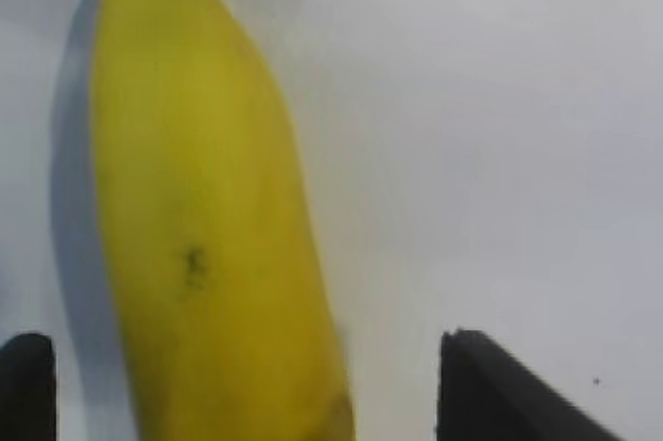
(1) For the long ripe yellow banana at [215, 301], what's the left/right correction for the gripper in centimetres?
Solution: For the long ripe yellow banana at [215, 301]: 0.5 cm to the left.
